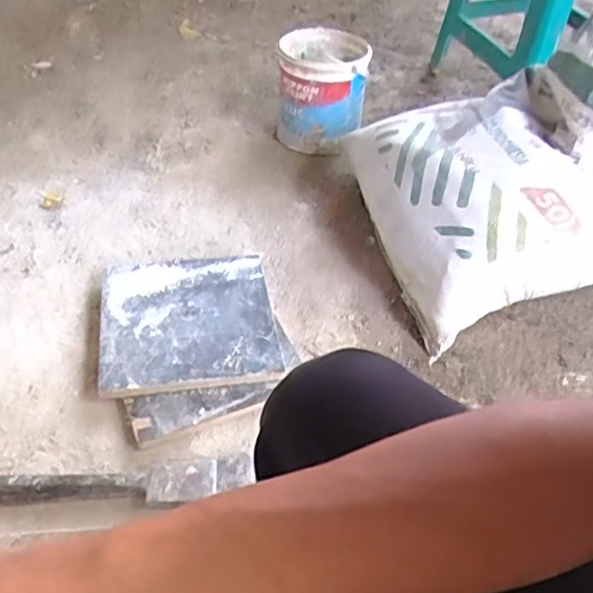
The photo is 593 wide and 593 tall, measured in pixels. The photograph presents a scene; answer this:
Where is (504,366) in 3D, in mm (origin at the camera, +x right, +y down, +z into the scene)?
(300, 101, 889)

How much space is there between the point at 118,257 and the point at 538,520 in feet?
2.766

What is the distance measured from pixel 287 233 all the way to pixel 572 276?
45.5 cm

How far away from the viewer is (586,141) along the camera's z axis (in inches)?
34.98

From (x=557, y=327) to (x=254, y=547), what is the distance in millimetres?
821

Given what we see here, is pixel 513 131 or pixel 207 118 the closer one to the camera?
pixel 513 131

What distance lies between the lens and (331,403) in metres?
0.376

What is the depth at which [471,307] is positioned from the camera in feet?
2.888

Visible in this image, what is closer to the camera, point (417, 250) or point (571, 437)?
point (571, 437)

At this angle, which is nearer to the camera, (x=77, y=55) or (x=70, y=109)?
(x=70, y=109)

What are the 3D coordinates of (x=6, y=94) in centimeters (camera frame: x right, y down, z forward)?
(-62.5, -43.6, 132.9)

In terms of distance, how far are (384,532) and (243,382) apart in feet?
1.868

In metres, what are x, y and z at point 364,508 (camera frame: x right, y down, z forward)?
(0.030, 0.092, 0.269)

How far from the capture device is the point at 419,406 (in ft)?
1.252

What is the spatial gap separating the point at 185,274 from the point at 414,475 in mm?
712

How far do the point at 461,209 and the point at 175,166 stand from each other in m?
0.569

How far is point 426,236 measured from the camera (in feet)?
2.895

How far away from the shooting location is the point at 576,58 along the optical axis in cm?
83.2

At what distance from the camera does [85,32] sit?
1526 mm

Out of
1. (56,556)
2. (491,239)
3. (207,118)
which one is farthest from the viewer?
(207,118)

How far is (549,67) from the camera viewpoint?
2.848 ft

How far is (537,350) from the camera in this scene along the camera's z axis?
36.07 inches

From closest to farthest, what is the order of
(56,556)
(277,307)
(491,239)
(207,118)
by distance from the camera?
1. (56,556)
2. (491,239)
3. (277,307)
4. (207,118)
